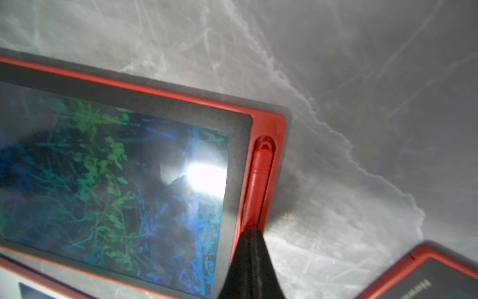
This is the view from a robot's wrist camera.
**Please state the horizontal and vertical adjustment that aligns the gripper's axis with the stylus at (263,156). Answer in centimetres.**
right 0.9 and up 5.0

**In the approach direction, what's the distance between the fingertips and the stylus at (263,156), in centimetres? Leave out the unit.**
0.5

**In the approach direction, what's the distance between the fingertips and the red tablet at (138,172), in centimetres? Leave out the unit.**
1.4

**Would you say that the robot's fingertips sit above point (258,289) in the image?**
yes

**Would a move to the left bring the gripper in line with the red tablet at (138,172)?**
yes

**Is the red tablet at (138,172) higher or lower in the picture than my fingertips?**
higher

